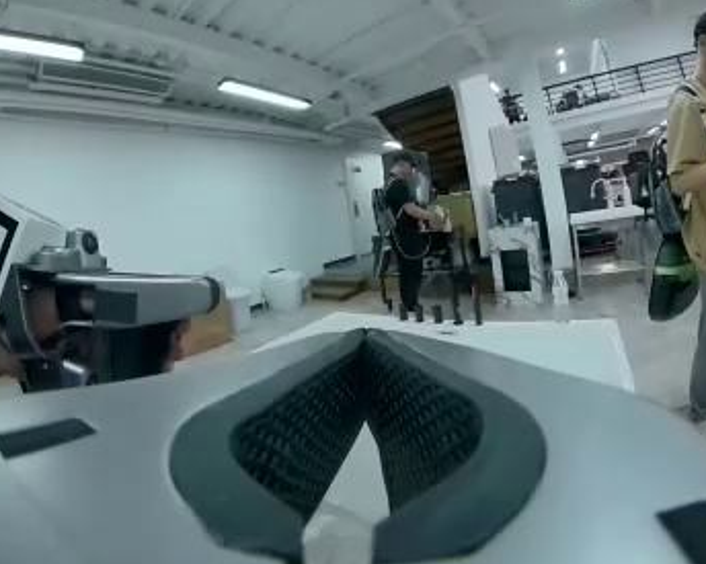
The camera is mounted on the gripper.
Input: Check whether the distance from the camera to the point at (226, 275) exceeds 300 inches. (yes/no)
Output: No
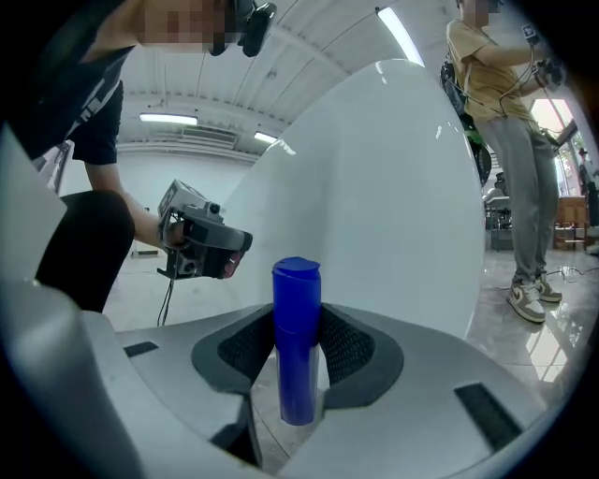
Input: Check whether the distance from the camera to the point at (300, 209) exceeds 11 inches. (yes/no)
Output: Yes
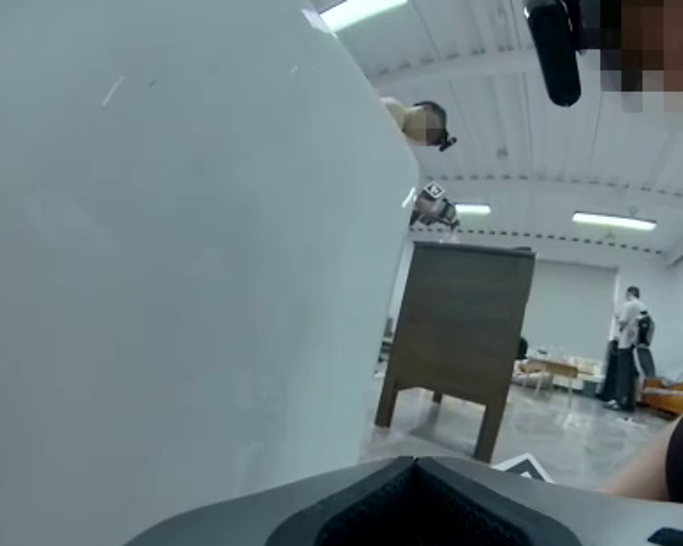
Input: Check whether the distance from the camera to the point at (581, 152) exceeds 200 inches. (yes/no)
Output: No
